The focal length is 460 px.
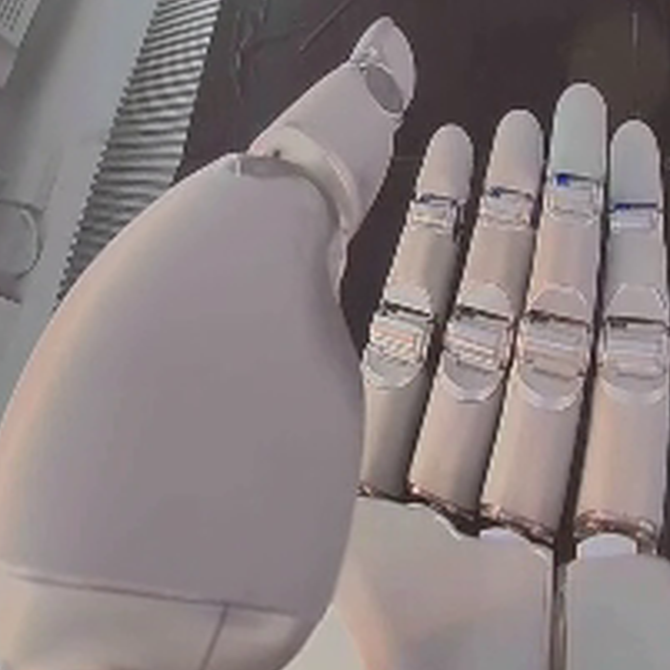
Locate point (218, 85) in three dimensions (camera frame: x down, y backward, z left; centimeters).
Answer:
(-43.9, -91.5, 26.0)

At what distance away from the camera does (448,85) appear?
0.700m

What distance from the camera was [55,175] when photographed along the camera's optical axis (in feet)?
3.875

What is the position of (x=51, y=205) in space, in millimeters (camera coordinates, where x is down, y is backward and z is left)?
(-285, -1170, 849)

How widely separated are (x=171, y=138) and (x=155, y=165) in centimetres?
6.4

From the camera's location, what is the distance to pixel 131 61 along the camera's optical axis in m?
1.161

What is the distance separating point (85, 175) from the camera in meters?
1.138

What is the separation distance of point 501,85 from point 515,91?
25 mm

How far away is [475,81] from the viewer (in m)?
0.681

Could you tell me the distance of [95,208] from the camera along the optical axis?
1049mm

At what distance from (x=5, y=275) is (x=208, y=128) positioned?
808 mm

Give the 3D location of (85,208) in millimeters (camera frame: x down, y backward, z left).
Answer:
(-255, -1084, 673)

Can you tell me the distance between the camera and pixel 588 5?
60.7 centimetres

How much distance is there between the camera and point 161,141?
96.9 cm

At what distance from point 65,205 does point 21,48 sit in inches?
20.47

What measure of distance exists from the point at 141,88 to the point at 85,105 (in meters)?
0.325

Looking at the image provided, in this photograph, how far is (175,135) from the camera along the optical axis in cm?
95.1
